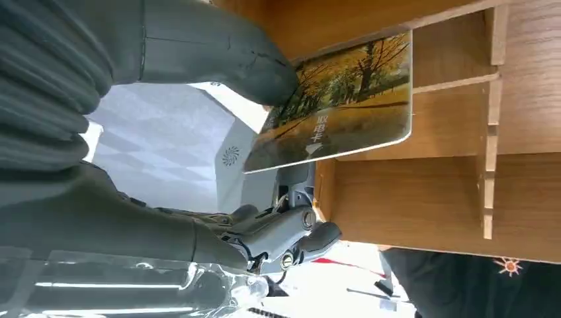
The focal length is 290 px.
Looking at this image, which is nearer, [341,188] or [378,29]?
[378,29]

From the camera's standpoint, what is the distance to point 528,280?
609 mm

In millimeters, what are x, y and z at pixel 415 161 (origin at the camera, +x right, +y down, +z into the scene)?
(93, 1, 198)

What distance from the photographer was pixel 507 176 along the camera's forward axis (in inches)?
6.62

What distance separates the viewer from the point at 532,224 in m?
0.154

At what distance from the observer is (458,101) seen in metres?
0.155

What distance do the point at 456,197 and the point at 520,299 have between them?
0.646m

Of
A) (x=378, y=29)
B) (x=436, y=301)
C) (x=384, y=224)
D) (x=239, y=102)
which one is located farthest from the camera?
(x=436, y=301)

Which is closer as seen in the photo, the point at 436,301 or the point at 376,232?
the point at 376,232

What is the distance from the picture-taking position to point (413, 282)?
2.117 ft

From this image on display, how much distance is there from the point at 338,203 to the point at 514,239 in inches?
4.06

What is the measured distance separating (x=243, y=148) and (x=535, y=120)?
1.106m

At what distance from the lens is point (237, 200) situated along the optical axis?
112.9cm

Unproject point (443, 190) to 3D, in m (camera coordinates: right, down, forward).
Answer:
(0.104, 0.019, 0.182)

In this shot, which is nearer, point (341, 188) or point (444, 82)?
point (444, 82)

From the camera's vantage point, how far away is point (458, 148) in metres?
0.180

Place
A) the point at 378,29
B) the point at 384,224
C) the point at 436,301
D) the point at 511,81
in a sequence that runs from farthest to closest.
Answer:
the point at 436,301, the point at 384,224, the point at 511,81, the point at 378,29

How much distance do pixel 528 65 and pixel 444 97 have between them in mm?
36

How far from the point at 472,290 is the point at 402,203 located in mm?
601

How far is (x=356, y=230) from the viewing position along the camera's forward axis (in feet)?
0.652

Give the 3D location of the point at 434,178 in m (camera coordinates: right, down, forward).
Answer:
(0.101, 0.012, 0.187)

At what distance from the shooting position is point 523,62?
0.425 feet
